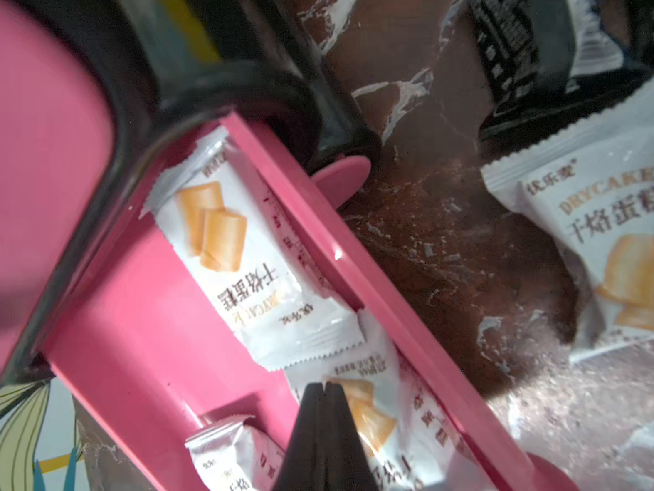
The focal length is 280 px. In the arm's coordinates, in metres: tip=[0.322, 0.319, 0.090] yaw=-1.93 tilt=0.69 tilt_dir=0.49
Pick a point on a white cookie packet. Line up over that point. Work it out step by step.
White cookie packet: pixel (386, 407)
Spot straight below the gripper: (393, 329)
Error right in the picture ≈ 0.018 m (measured in the arm's xy plane; from this camera angle, the point appears left of the landing spot)
Error up in the picture ≈ -0.003 m
Picture right, in the arm's axes = (cos(yaw), sin(yaw)) = (cos(-1.93), sin(-1.93)) = (-0.352, -0.936)
Picture up, in the arm's axes = (-sin(yaw), cos(yaw)) = (0.936, -0.352)
Move = error right × picture right + error up × picture up = 0.018 × (-0.352, -0.936) + (-0.003) × (0.936, -0.352) = (-0.009, -0.016) m
Goal = tip + move = (0.322, 0.319) + (-0.009, -0.016) = (0.313, 0.303) m
Distance to move = √((-0.009)² + (-0.016)²) = 0.018 m
Lined up already (within 0.02 m)? 0.018 < 0.02, so yes
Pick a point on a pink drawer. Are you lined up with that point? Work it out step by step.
Pink drawer: pixel (136, 329)
Spot straight below the gripper: (393, 329)
Error right in the picture ≈ -0.129 m
Error up in the picture ≈ -0.001 m
Picture right, in the arm's axes = (cos(yaw), sin(yaw)) = (cos(-1.93), sin(-1.93)) = (-0.352, -0.936)
Picture up, in the arm's axes = (-sin(yaw), cos(yaw)) = (0.936, -0.352)
Move = error right × picture right + error up × picture up = -0.129 × (-0.352, -0.936) + (-0.001) × (0.936, -0.352) = (0.044, 0.121) m
Goal = tip + move = (0.322, 0.319) + (0.044, 0.121) = (0.366, 0.440) m
Distance to move = √(0.044² + 0.121²) = 0.129 m
Lined up (within 0.02 m)? 0.129 ≥ 0.02, so no
